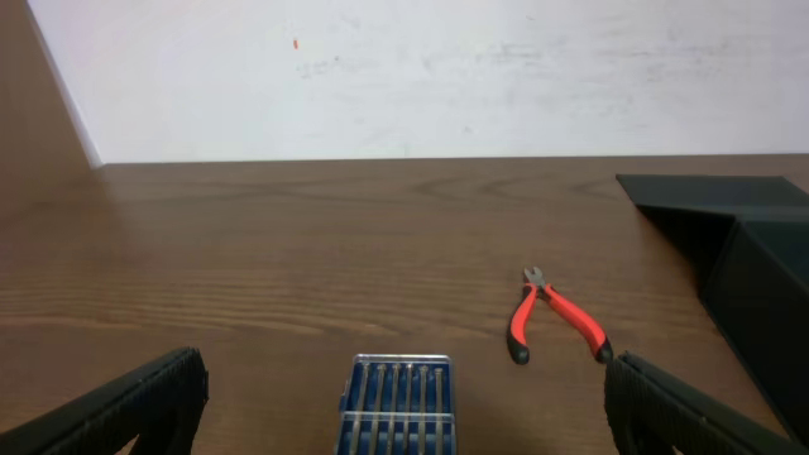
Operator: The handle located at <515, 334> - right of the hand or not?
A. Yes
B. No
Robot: A.
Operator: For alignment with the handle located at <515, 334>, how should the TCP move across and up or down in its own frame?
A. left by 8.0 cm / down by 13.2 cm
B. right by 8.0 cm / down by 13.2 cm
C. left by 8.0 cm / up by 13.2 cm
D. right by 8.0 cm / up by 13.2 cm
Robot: B.
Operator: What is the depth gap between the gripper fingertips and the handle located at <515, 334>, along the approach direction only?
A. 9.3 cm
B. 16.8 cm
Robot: B.
